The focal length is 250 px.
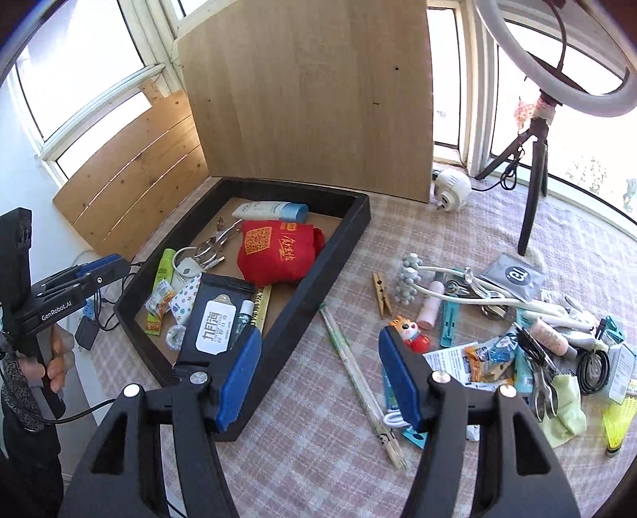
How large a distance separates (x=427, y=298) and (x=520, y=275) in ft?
0.433

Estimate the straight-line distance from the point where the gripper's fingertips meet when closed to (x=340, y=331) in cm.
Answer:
14.2

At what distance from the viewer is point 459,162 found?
38.1cm

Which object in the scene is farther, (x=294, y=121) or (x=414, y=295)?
(x=294, y=121)

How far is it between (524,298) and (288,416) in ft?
0.945

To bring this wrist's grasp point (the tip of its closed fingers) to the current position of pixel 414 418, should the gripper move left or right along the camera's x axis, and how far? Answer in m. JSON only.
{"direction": "right", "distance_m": 0.029}

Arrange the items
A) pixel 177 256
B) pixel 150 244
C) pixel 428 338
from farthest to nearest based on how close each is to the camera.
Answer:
pixel 150 244
pixel 177 256
pixel 428 338

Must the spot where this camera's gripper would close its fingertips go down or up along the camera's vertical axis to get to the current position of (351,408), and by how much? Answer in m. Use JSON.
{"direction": "down", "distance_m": 0.106}

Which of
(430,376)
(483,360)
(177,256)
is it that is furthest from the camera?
(177,256)

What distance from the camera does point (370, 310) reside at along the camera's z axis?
0.902 feet

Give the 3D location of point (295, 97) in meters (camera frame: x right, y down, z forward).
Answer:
(-0.040, -0.280, 0.337)

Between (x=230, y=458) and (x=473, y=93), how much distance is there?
59.8cm

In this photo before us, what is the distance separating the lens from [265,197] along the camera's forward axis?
1.419 ft

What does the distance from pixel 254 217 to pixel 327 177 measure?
148 millimetres

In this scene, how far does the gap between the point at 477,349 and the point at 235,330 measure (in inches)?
10.95

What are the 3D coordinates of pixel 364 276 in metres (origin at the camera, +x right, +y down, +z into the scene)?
(0.057, 0.014, 0.304)

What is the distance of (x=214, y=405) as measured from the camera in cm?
6.4

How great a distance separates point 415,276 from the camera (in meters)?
0.233

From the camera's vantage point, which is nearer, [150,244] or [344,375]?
[344,375]

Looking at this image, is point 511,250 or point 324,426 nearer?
point 324,426

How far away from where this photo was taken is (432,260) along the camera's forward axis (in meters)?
0.293

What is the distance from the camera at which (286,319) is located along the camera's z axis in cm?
23.9

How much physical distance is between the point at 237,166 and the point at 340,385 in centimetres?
50.7

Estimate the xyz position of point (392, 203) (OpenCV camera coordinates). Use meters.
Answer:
(0.117, -0.099, 0.369)

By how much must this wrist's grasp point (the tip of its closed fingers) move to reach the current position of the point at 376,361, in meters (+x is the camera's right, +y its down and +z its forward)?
(0.059, 0.064, 0.110)

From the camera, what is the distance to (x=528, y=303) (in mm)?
194

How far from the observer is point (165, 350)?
0.301 meters
